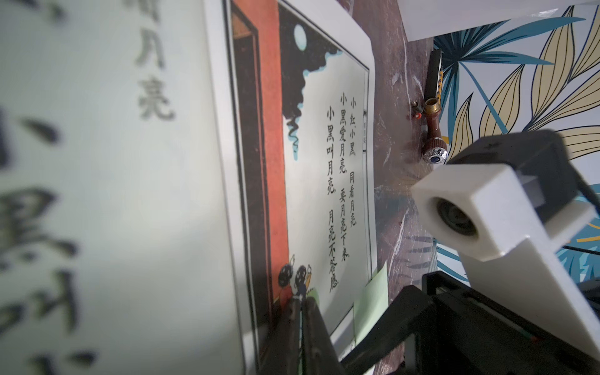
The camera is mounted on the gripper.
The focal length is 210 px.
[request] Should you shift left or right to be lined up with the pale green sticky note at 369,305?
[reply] My answer: right.
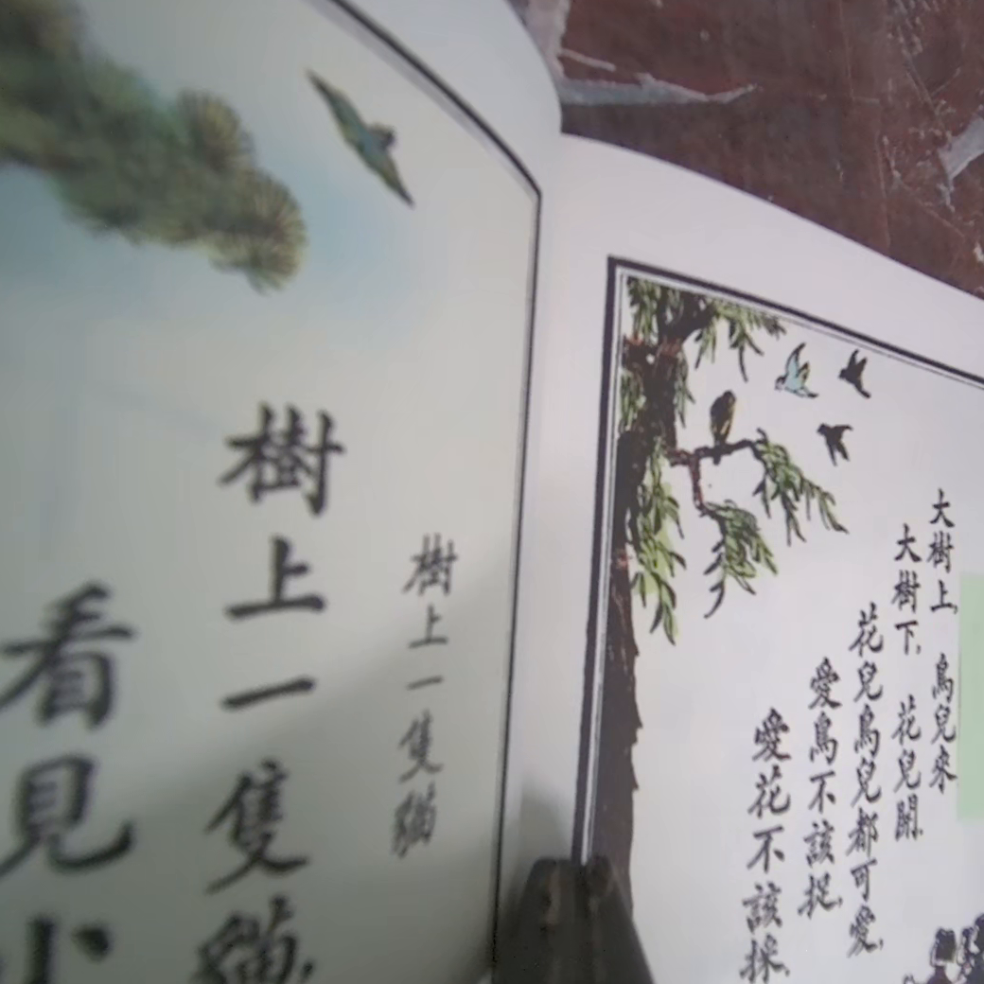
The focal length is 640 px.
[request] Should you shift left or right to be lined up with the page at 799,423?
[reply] My answer: right.
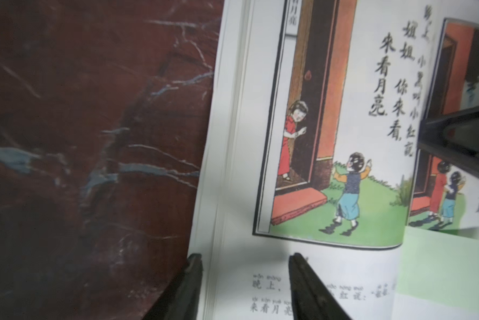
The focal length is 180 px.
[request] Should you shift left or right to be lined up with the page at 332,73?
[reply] My answer: right.
